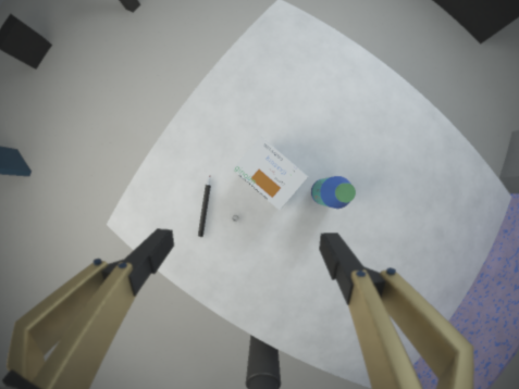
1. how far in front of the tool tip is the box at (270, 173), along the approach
Roughly 274 mm.
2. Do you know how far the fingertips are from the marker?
372 mm.
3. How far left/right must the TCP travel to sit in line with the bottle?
122 mm right to line up with the bottle.
